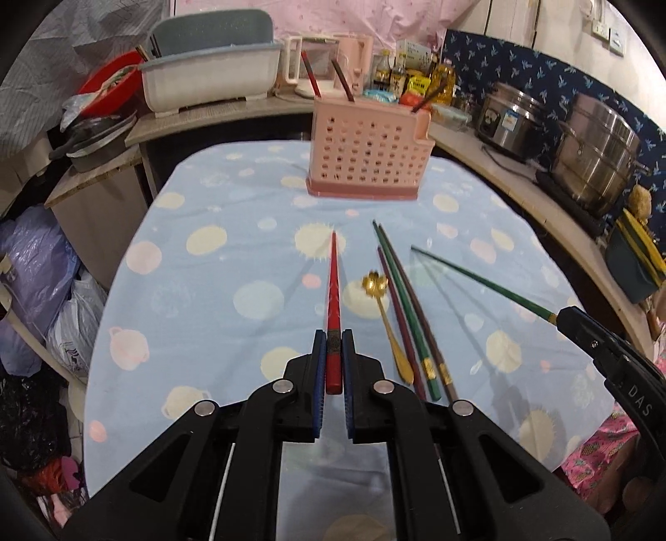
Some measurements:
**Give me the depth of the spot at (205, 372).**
It's roughly 7.1 in from the lens.

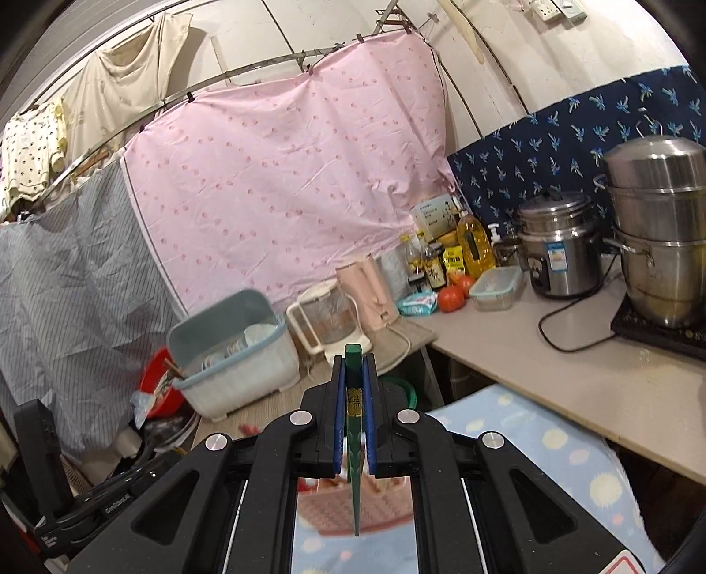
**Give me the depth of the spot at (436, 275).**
It's roughly 41.3 in from the lens.

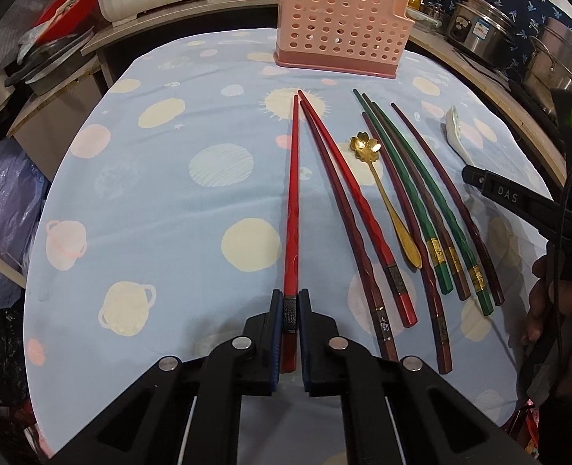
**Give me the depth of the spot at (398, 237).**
It's roughly 6.0 in from the lens.

